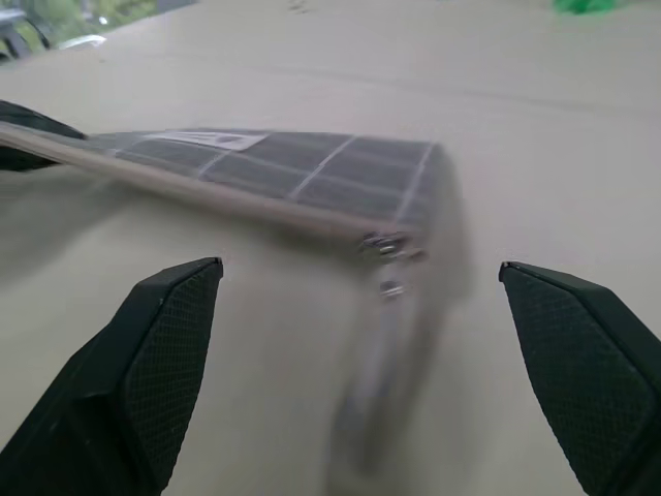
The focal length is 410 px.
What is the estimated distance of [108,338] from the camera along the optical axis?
63 mm

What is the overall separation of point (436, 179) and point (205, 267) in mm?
134

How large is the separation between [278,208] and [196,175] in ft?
0.14

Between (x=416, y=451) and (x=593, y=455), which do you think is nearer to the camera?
(x=593, y=455)

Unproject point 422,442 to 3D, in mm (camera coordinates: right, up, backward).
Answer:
(25, -51, -106)

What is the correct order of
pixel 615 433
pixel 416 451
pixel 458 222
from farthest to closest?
pixel 458 222 → pixel 416 451 → pixel 615 433

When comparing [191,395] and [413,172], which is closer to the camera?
[191,395]

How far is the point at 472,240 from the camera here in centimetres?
16.1

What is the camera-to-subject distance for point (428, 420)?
11.0cm

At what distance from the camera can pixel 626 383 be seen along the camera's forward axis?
61 mm

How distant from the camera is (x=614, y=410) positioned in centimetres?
6.3

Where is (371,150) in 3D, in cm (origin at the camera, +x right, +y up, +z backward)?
(2.4, 5.2, -21.8)

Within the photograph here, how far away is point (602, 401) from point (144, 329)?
75 millimetres

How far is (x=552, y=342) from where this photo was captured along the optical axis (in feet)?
0.26

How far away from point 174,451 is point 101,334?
0.080ft

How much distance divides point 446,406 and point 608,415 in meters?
0.05

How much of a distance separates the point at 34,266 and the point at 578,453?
0.23 metres

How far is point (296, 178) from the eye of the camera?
0.586ft

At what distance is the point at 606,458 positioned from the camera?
6.4 cm

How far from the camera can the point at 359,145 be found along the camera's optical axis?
0.22 m

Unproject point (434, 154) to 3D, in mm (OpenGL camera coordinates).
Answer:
(57, 49, -215)

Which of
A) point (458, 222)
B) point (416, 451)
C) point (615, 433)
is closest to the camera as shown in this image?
point (615, 433)

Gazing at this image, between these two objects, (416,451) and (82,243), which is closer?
(416,451)
